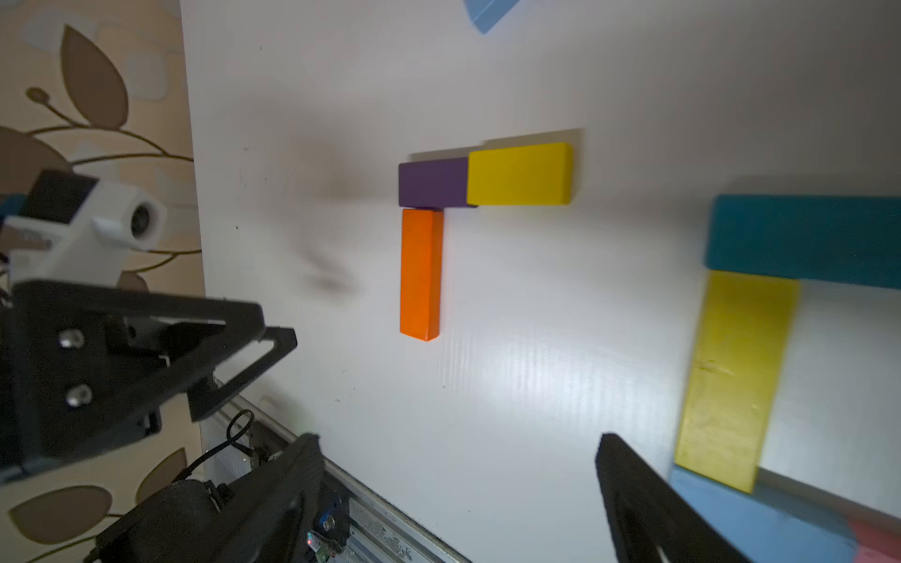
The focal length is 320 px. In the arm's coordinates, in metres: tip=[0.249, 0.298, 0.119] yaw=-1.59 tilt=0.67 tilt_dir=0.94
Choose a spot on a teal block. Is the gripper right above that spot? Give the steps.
Teal block: pixel (799, 238)
Where the gripper would land: (558, 352)
Gap right in the image ~ 0.093 m
Gap up in the image ~ 0.063 m
Image right, in the arm's axes = (cos(yaw), sin(yaw)) = (cos(-1.59), sin(-1.59)) = (-0.019, -1.000)
Image up, in the arm's axes = (-sin(yaw), cos(yaw)) = (1.000, -0.019)
Move = gap right * image right + gap up * image up = 0.093 * (-0.019, -1.000) + 0.063 * (1.000, -0.019) = (0.061, -0.094) m
Goal = tip + move = (0.249, 0.298) + (0.061, -0.094) = (0.310, 0.204) m
Length of the move = sqrt(0.061**2 + (-0.094)**2) = 0.112 m
Lined up (within 0.02 m)? 0.112 >= 0.02, so no
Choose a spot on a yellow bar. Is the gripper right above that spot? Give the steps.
Yellow bar: pixel (730, 379)
Where the gripper would land: (558, 352)
Gap right in the image ~ 0.077 m
Gap up in the image ~ 0.004 m
Image right, in the arm's axes = (cos(yaw), sin(yaw)) = (cos(-1.59), sin(-1.59)) = (-0.019, -1.000)
Image up, in the arm's axes = (-sin(yaw), cos(yaw)) = (1.000, -0.019)
Move = gap right * image right + gap up * image up = 0.077 * (-0.019, -1.000) + 0.004 * (1.000, -0.019) = (0.003, -0.077) m
Goal = tip + move = (0.249, 0.298) + (0.003, -0.077) = (0.252, 0.221) m
Length of the move = sqrt(0.003**2 + (-0.077)**2) = 0.077 m
Lined up (within 0.02 m)? 0.077 >= 0.02, so no
